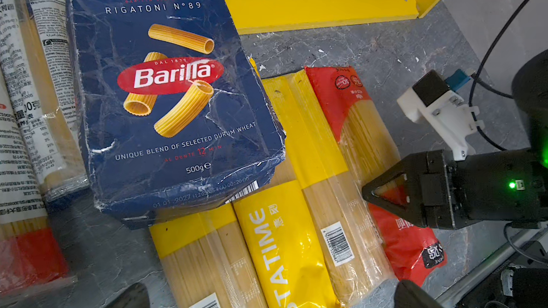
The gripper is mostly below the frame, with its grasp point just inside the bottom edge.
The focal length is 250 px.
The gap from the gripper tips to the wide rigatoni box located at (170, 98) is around 174 mm.
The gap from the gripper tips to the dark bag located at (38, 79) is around 282 mm.
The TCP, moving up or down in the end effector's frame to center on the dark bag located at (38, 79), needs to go 43 mm up.
